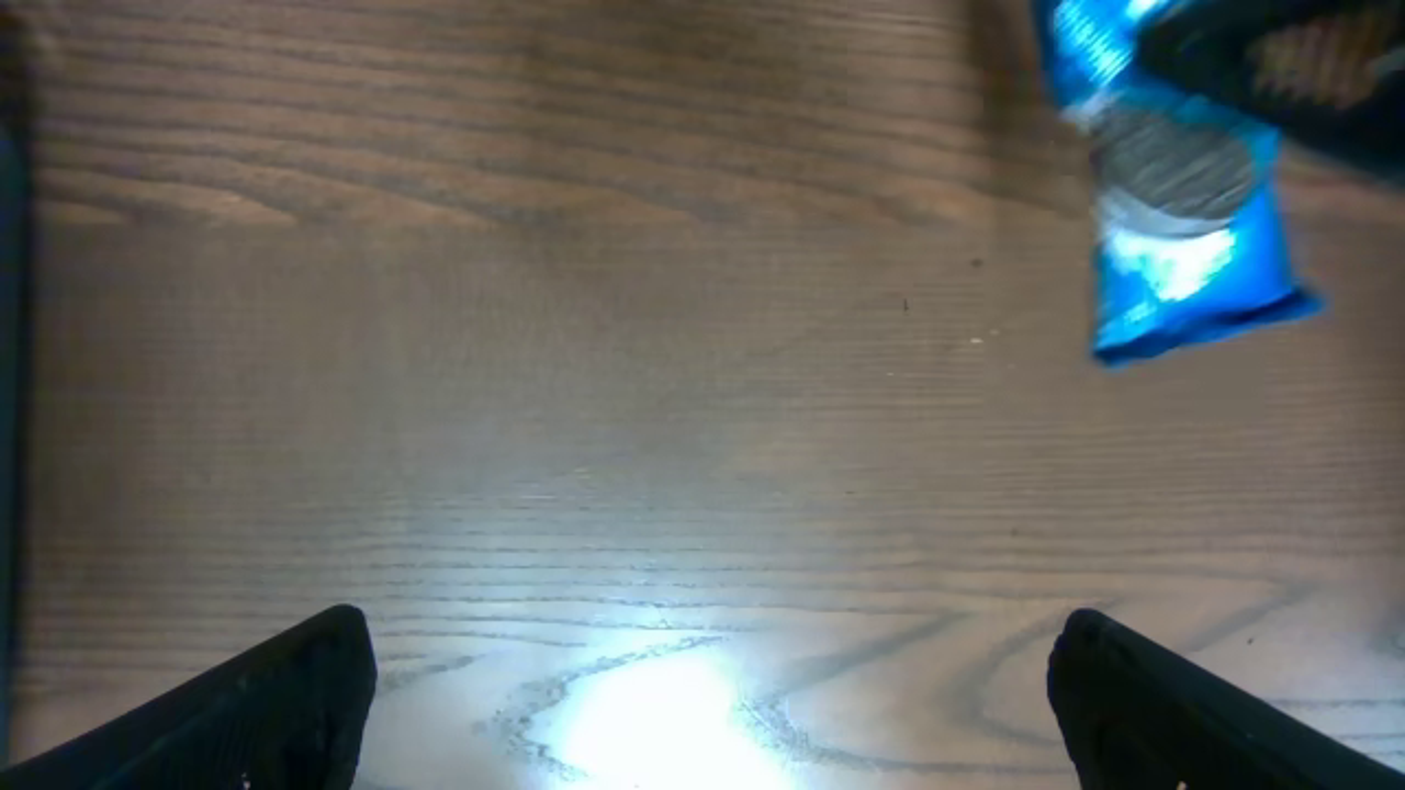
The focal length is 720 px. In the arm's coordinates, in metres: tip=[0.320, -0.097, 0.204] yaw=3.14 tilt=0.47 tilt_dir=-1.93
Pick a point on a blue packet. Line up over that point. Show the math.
Blue packet: pixel (1197, 284)
Going straight down, the gripper lands at: (621, 465)
Error right in the image ≈ 0.182 m
Error up in the image ≈ 0.069 m
Image right, in the arm's axes = (cos(yaw), sin(yaw)) = (cos(3.14), sin(3.14)) = (-1.000, 0.002)
Image up, in the arm's axes = (-sin(yaw), cos(yaw)) = (-0.002, -1.000)
Move = error right × image right + error up × image up = 0.182 × (-1.000, 0.002) + 0.069 × (-0.002, -1.000) = (-0.182, -0.069) m
New position = tip + move = (0.320, -0.097) + (-0.182, -0.069) = (0.138, -0.166) m
Length of the move = √((-0.182)² + (-0.069)²) = 0.195 m
Already lined up (within 0.02 m)? 0.195 ≥ 0.02, so no
